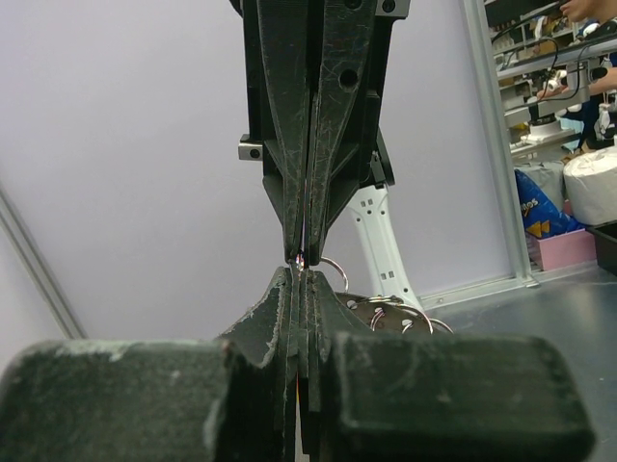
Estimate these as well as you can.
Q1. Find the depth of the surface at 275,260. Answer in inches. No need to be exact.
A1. It's 31 in away.

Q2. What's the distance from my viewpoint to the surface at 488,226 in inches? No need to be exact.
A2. It's about 29 in away.

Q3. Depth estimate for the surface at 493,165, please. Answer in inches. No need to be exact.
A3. It's roughly 27 in from the lens.

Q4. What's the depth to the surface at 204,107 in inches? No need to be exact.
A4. 28 in.

